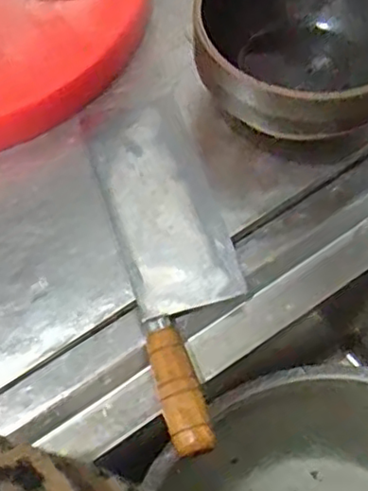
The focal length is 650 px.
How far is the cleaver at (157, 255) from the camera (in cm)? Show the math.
Opposite edges: (119, 109), (213, 448)
Physical span ≈ 27.8 cm
Apparent span = √((213 − 119)² + (448 − 109)²) = 352 px
Depth = focal length × physical span ÷ apparent span = 650 × 27.8 ÷ 352 = 51.3 cm
